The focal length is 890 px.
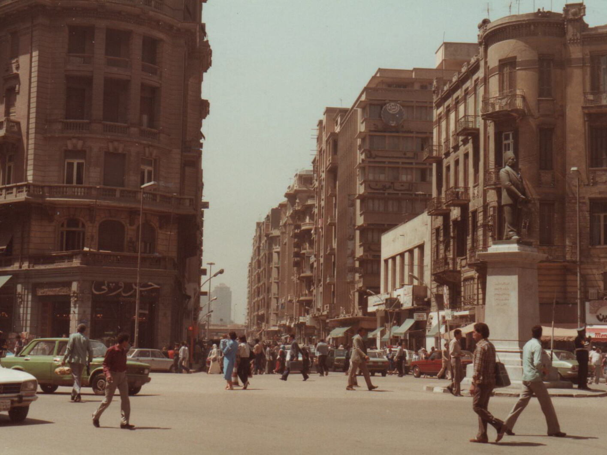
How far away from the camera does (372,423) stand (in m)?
15.9

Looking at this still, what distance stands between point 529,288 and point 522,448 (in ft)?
40.5

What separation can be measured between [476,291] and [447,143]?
1288 cm

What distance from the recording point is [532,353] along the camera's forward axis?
45.8ft

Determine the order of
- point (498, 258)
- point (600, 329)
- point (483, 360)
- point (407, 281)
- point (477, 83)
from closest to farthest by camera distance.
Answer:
point (483, 360)
point (498, 258)
point (600, 329)
point (477, 83)
point (407, 281)

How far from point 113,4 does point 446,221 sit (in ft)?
84.9

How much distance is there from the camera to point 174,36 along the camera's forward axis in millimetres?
53016

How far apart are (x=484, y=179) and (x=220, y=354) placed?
18.3 m

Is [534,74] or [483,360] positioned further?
[534,74]

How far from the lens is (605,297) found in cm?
4691

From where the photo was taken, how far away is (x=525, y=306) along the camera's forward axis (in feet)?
79.5

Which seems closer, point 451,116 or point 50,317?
point 50,317

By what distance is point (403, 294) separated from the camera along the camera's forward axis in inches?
2771

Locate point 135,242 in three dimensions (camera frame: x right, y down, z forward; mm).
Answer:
(-9417, 865, 50026)

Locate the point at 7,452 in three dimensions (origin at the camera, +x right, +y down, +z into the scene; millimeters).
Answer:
(-3802, 2884, 11468)

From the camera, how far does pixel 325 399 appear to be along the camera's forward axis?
74.3 ft

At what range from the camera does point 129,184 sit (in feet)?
164

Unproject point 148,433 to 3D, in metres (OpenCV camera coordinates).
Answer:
(-2.42, 3.22, 13.94)

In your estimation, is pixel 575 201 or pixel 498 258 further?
pixel 575 201

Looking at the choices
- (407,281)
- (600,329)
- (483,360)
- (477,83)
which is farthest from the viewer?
(407,281)

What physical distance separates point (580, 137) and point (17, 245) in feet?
103

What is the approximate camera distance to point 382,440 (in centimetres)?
1329

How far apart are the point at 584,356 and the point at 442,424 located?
11865mm
